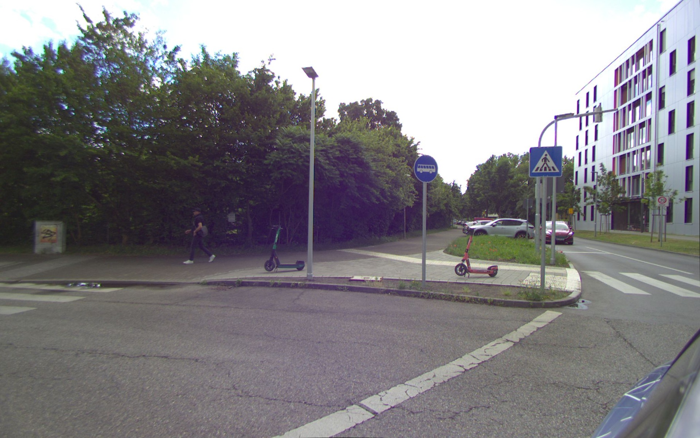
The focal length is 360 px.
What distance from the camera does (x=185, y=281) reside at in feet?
29.2

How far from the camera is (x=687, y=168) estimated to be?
3331 cm

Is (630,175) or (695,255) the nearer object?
(695,255)

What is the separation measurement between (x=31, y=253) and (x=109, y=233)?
119 inches

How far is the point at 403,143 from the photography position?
31381mm

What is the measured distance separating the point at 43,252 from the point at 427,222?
1514 inches

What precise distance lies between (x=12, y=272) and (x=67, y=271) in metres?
1.21

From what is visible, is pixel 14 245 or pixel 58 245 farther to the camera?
pixel 14 245

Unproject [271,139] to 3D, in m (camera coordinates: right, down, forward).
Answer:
(-2.89, -2.84, 14.19)

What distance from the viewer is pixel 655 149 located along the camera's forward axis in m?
38.3

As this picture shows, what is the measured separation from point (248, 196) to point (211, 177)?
3.19 m

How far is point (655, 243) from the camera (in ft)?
73.7

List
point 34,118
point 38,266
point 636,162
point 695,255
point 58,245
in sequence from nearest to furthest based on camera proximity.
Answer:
point 38,266 → point 58,245 → point 34,118 → point 695,255 → point 636,162

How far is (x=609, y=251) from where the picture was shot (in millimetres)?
18242

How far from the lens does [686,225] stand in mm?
33351

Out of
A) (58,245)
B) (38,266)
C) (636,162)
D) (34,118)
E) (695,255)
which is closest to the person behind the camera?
(38,266)

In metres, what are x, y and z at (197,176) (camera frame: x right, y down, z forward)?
(-5.97, -1.50, 14.56)

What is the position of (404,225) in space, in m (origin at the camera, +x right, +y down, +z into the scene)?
(5.34, 0.87, 32.50)

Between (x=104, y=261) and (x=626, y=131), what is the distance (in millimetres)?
54774

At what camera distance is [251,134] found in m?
13.8

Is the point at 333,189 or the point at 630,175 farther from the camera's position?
the point at 630,175

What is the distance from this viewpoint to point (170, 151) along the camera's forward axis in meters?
14.1

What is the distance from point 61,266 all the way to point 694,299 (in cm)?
1549
